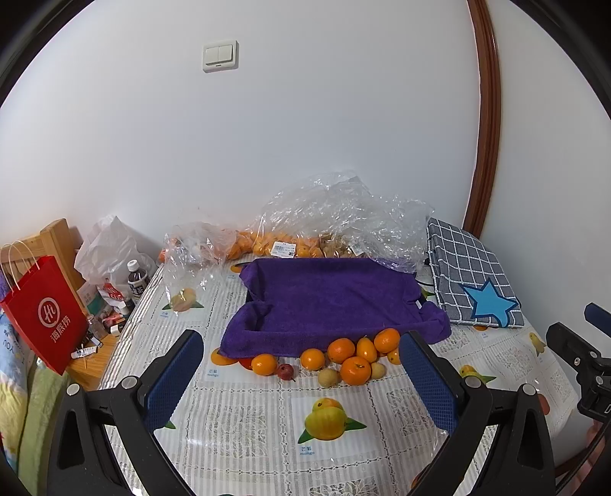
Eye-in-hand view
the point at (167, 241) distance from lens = 486 millimetres
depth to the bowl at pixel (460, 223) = Not in this picture
